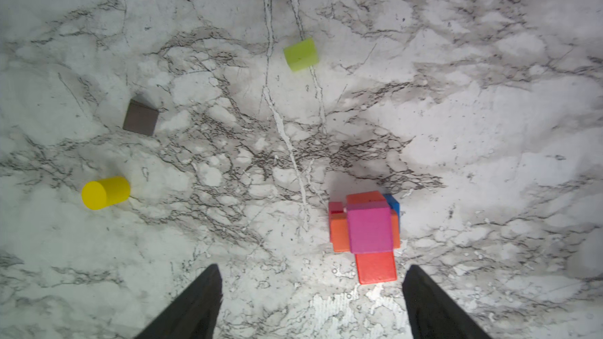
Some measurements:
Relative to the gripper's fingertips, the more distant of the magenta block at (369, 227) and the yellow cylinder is the yellow cylinder.
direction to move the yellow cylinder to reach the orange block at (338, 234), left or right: right
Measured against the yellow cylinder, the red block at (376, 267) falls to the right in the image.
